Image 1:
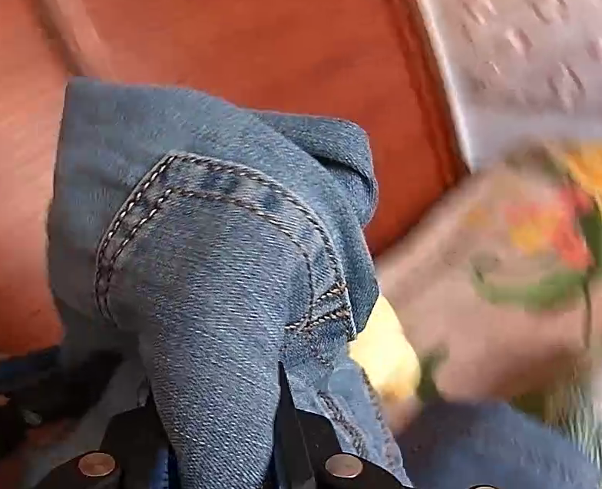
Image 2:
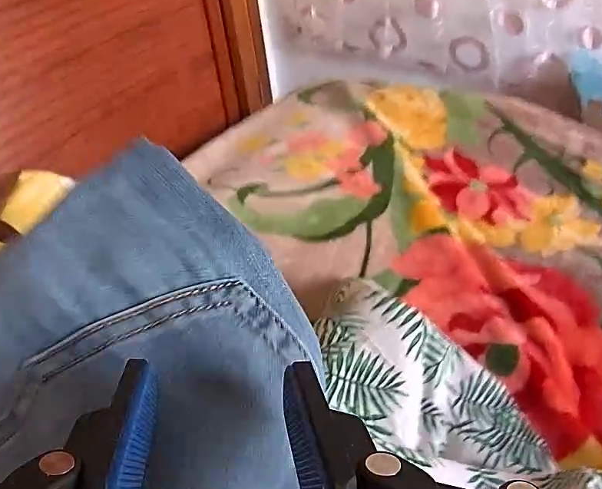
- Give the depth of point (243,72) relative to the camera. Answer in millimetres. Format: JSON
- {"value_mm": 1031}
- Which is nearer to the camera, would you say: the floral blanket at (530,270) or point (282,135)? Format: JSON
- {"value": "floral blanket at (530,270)"}
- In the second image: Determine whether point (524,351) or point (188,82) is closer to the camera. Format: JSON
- {"value": "point (524,351)"}
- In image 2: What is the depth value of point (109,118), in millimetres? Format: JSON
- {"value_mm": 735}
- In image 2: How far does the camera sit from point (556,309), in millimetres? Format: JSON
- {"value_mm": 609}
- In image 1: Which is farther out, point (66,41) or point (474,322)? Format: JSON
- {"value": "point (474,322)"}
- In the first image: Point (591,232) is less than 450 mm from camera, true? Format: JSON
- {"value": false}
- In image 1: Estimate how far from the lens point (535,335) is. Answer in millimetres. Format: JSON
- {"value_mm": 639}
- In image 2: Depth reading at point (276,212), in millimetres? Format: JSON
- {"value_mm": 722}
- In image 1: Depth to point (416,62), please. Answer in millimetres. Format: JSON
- {"value_mm": 979}
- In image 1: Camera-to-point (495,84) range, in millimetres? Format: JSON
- {"value_mm": 1776}
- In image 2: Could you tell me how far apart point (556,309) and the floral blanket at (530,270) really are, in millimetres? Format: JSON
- {"value_mm": 83}
